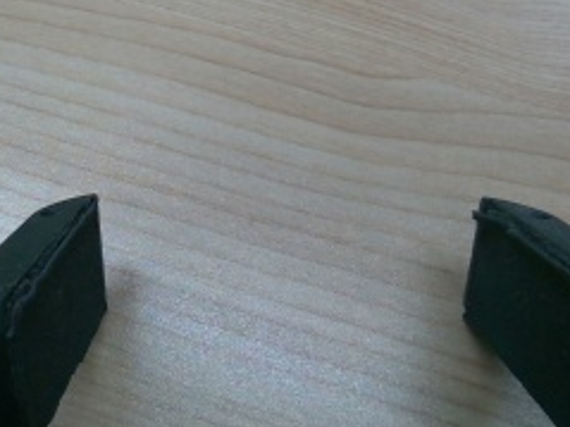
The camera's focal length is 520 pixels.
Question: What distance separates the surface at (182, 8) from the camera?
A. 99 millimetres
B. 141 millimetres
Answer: B. 141 millimetres

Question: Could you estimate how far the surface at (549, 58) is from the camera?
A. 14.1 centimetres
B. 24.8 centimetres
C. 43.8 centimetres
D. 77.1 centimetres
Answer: A. 14.1 centimetres

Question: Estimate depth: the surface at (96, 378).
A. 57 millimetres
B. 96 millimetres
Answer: B. 96 millimetres

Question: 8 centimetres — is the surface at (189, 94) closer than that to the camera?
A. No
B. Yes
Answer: A. No

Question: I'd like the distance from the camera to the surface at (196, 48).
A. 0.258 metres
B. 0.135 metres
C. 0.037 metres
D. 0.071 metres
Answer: B. 0.135 metres

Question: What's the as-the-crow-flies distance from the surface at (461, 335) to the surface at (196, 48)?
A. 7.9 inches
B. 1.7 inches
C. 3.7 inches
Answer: C. 3.7 inches

